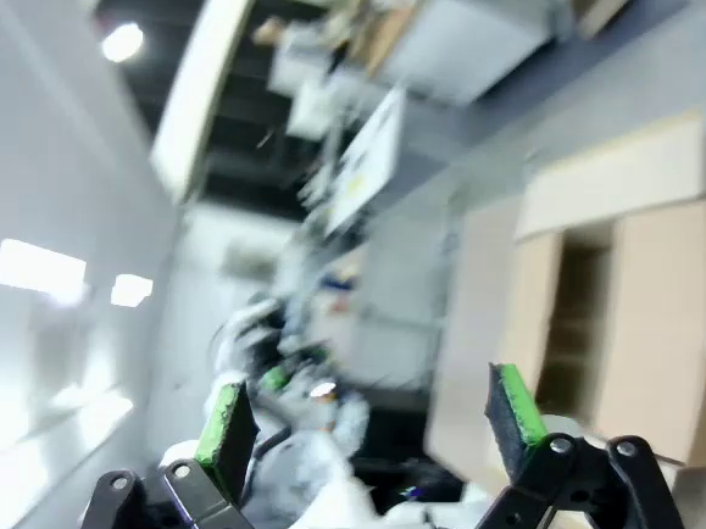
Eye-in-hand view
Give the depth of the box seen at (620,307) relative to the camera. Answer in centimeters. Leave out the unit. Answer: 41
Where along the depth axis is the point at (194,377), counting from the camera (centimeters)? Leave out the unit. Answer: 543
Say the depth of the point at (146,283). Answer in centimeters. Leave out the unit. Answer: 459
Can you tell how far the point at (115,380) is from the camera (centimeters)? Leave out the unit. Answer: 385
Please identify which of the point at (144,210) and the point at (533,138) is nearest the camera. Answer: point at (533,138)
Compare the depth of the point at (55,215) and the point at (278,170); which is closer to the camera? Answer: point at (55,215)
